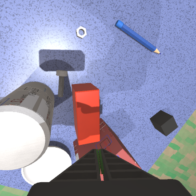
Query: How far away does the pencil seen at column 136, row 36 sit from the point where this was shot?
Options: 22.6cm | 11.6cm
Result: 22.6cm
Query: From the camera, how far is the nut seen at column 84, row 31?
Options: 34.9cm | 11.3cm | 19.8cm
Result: 19.8cm
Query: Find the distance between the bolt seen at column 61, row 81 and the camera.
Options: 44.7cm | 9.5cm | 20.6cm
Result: 20.6cm
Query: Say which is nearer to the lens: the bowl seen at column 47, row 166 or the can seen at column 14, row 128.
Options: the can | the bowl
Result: the can
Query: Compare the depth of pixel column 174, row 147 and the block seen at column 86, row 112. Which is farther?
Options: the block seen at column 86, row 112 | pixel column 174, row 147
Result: pixel column 174, row 147
